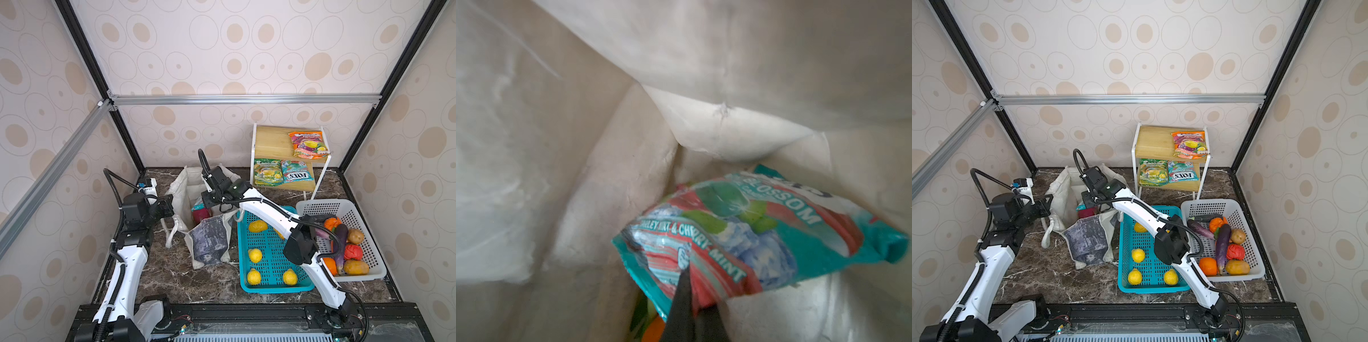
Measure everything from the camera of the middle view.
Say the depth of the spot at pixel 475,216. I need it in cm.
7.5 centimetres, roughly.

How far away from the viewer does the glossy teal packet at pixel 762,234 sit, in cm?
The camera is 9.5 centimetres from the glossy teal packet at pixel 762,234.

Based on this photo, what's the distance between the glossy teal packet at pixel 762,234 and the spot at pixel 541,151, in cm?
Just about 10.5 centimetres.

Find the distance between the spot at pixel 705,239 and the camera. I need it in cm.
It's 9.6 centimetres away.

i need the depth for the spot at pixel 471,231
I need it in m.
Depth: 0.077 metres.

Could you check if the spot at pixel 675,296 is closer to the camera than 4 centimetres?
No

